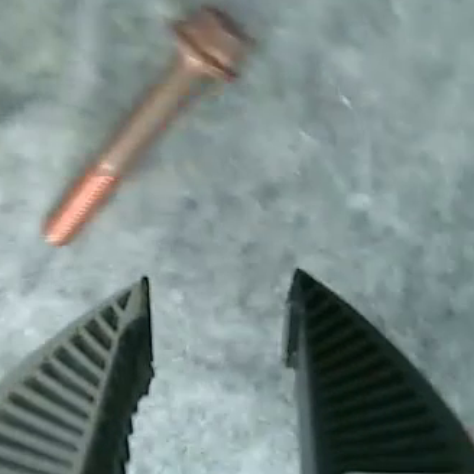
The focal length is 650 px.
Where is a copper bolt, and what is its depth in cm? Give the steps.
Position in the image: (145, 122)
Opposite edges: (97, 211), (227, 17)
Apparent span = sqrt((227 - 97)**2 + (211 - 17)**2) = 234 px
True span ~ 6.1 cm
Distance = focal length * true span / apparent span = 650 * 6.1 / 234 = 16.9 cm
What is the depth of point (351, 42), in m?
0.155
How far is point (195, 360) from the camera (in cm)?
18.7
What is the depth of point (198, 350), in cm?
18.6
